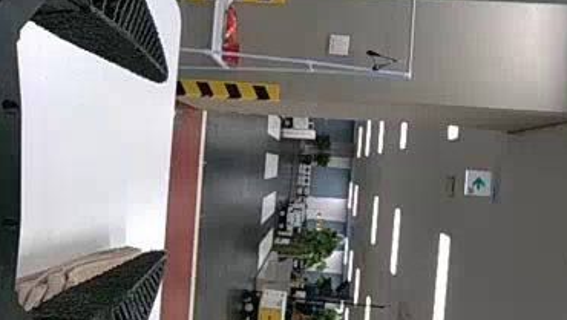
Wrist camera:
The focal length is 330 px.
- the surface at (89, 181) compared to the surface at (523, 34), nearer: surface at (89, 181)
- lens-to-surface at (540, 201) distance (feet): 7.5
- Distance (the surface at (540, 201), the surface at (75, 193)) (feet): 9.2
